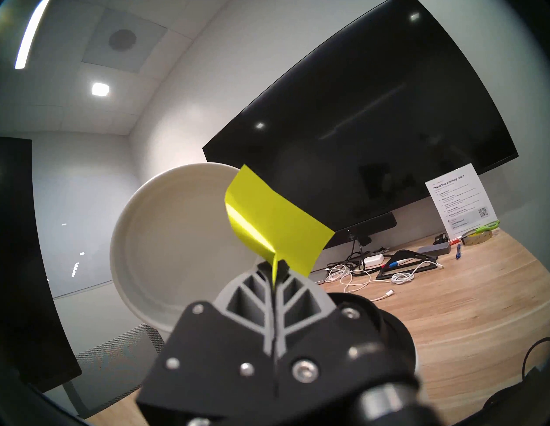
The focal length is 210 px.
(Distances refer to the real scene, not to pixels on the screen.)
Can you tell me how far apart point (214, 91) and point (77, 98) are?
154.2 centimetres

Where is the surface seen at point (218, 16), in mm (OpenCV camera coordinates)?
(-500, -1726, 1569)

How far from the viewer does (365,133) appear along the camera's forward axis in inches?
39.35

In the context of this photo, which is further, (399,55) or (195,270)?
(399,55)

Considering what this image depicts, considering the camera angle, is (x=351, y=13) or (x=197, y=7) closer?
(x=351, y=13)

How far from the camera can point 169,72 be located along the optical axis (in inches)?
79.39

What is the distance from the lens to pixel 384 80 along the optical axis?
2.988 feet

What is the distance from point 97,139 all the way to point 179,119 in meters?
1.35

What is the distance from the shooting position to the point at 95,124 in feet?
7.22

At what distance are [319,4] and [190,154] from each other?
1.57 m

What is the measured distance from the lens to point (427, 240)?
0.98 meters

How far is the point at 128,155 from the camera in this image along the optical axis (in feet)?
8.58

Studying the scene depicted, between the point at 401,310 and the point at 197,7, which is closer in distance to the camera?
the point at 401,310

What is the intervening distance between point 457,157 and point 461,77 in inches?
14.22

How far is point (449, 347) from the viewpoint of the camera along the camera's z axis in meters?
0.32

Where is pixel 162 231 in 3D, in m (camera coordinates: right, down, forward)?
(-0.109, 0.019, 0.199)

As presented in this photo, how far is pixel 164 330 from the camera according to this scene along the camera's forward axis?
18.2 centimetres
